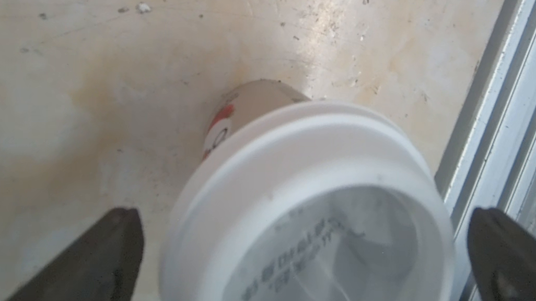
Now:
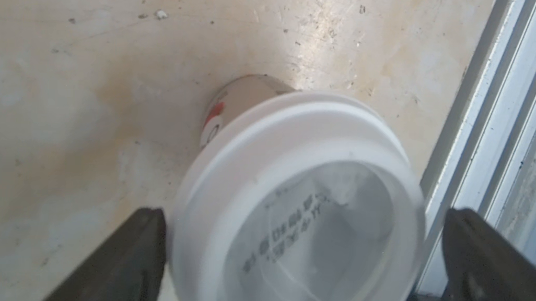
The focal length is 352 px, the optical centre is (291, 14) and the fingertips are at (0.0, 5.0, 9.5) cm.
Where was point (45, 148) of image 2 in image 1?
[16, 159]
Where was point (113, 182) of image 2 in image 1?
[94, 195]
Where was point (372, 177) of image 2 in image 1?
[395, 204]
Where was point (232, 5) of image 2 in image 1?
out of view
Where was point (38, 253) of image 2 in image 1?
[11, 277]
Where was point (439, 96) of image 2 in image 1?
[450, 93]
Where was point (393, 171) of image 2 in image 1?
[421, 199]
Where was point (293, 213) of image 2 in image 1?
[303, 238]
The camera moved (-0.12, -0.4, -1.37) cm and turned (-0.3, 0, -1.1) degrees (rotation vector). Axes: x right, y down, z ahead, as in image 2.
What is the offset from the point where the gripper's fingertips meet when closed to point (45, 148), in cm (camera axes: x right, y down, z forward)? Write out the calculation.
Same point in image 1: (16, 159)
Lens distortion: small
With the camera's turn undone = (16, 159) rotated by (0.3, 0, 1.1) degrees = (14, 152)
Parallax in x = 14 − 45 = -31 px
Pixels from centre = 14 − 291 = -277 px
Depth = (focal length × move right − pixels from centre × move ahead) / parallax = (352 × (-0.12) − (-277) × (-1.37)) / (-31) = (-42.24 − 379.49) / (-31) = -421.73 / (-31) = 13.6 cm
Right of the camera ≈ -9.6 cm
Down from the camera ≈ 4.8 cm
Offset = (right, down, depth) − fingertips = (-9.6, 4.8, 13.6) − (0.0, 5.0, 9.5) = (-9.6, -0.2, 4.1) cm
Is that point where the fingertips would close? no
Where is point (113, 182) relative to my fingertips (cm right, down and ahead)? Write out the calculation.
Same point in image 1: (94, 195)
Lens distortion: small
With the camera's turn undone = (94, 195) rotated by (0.3, 0, 1.1) degrees = (91, 189)
Parallax in x = 91 − 113 = -22 px
Pixels from centre = 91 − 291 = -200 px
Depth = (focal length × move right − pixels from centre × move ahead) / parallax = (352 × (-0.12) − (-200) × (-1.37)) / (-22) = (-42.24 − 274) / (-22) = -316.24 / (-22) = 14.4 cm
Right of the camera ≈ -7.3 cm
Down from the camera ≈ 6.4 cm
Offset = (right, down, depth) − fingertips = (-7.3, 6.4, 14.4) − (0.0, 5.0, 9.5) = (-7.3, 1.4, 4.9) cm
Is that point where the fingertips would close? no
